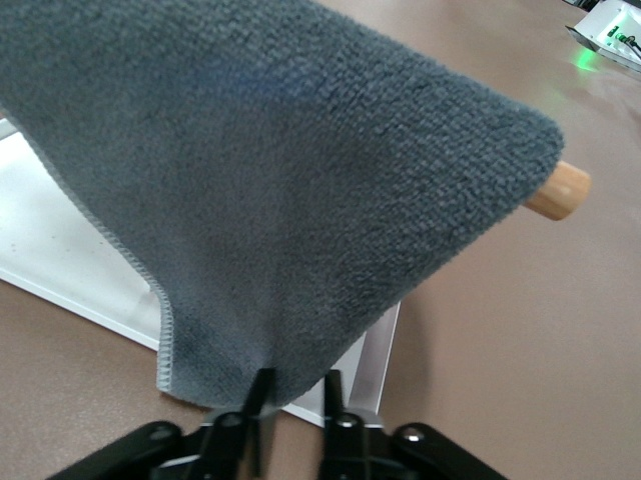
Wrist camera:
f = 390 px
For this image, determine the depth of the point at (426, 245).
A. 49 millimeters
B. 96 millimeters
B. 96 millimeters
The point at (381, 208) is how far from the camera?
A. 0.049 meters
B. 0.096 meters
B. 0.096 meters
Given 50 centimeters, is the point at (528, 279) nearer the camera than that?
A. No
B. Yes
B. Yes
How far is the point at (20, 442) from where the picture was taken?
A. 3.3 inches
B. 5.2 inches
B. 5.2 inches
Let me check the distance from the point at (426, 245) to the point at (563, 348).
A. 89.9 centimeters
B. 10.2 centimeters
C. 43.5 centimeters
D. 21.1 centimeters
D. 21.1 centimeters
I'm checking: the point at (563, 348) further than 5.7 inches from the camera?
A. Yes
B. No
A. Yes
